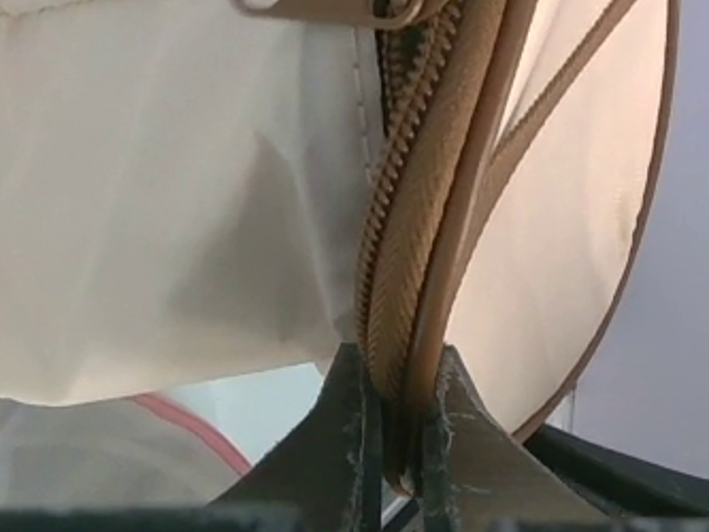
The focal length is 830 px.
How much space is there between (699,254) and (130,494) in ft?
1.640

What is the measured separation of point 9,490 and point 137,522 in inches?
9.05

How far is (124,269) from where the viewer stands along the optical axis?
0.492 ft

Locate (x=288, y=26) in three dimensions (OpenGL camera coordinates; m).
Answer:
(-0.009, 0.035, -0.121)

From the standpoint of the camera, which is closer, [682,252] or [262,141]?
[262,141]

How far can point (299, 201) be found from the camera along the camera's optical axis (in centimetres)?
13.0

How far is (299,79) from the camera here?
123mm

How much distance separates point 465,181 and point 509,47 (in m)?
0.018

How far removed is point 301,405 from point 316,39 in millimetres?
313

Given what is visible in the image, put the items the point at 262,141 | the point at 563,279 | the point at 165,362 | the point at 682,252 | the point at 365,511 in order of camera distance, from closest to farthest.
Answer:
the point at 365,511, the point at 262,141, the point at 165,362, the point at 563,279, the point at 682,252

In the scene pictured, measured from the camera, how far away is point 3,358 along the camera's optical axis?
0.170 m

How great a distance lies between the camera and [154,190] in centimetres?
14.2

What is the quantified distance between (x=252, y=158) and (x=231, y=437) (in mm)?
263

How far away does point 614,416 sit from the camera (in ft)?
2.408

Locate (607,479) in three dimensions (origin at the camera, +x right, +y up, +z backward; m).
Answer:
(0.060, -0.050, -0.193)

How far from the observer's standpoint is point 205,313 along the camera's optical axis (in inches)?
5.84

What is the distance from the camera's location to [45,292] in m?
0.161

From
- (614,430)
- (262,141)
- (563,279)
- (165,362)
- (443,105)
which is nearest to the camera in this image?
(443,105)

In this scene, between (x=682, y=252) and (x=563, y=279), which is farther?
(x=682, y=252)

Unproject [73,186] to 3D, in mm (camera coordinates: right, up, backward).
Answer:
(-49, 14, -150)

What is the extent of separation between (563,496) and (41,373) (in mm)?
120

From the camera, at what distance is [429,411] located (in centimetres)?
10.8

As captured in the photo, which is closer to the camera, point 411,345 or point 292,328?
point 411,345
